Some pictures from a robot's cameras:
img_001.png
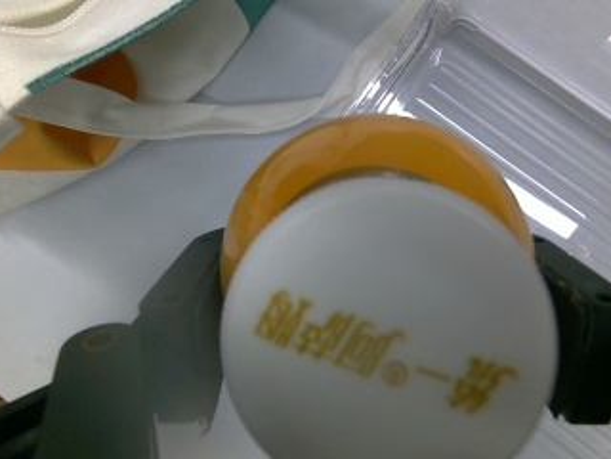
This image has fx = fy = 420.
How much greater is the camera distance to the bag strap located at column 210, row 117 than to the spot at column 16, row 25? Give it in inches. 4.1 inches more distance.
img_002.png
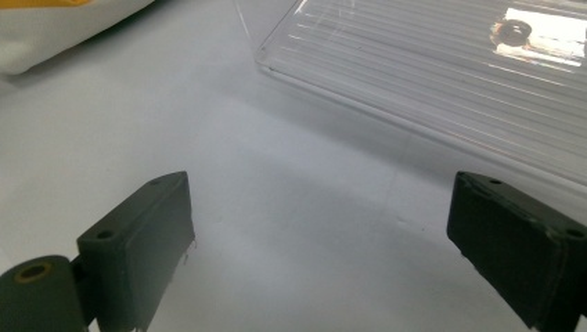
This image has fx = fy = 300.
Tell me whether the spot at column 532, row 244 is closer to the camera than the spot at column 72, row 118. Yes.
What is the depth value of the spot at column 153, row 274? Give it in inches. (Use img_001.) The camera is 9.9 inches from the spot at column 153, row 274.
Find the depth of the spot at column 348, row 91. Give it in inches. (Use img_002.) 6.6 inches or so.
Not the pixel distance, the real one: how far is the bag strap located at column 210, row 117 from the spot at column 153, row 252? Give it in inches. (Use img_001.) Looks like 3.4 inches.
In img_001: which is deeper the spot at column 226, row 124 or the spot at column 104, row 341 The spot at column 226, row 124 is more distant.
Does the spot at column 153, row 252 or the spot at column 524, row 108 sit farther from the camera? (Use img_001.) The spot at column 153, row 252, I'd say.
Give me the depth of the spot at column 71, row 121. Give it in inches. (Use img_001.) It's 8.2 inches away.
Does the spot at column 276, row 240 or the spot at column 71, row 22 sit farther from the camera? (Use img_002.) The spot at column 71, row 22 is more distant.
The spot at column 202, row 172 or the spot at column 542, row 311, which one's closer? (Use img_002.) Closer: the spot at column 542, row 311
